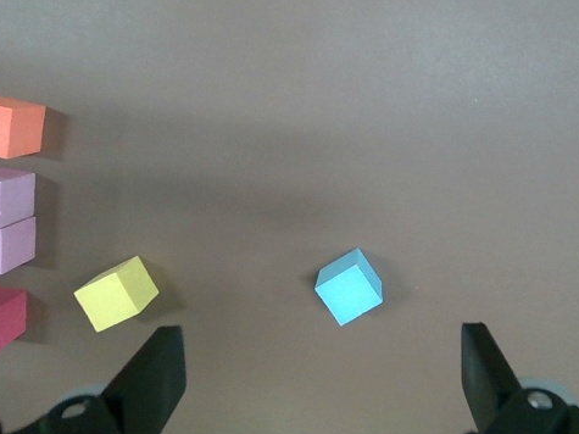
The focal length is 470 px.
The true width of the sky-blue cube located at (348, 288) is 7cm.
